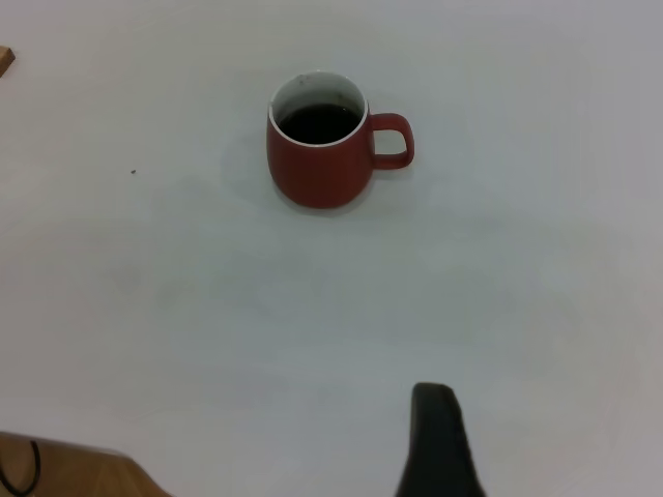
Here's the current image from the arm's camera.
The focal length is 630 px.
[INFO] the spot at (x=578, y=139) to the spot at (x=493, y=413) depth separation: 12.1 cm
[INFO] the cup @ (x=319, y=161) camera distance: 49.1 cm
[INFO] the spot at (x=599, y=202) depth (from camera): 55.6 cm
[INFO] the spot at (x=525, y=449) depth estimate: 45.6 cm
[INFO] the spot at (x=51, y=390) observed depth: 48.1 cm
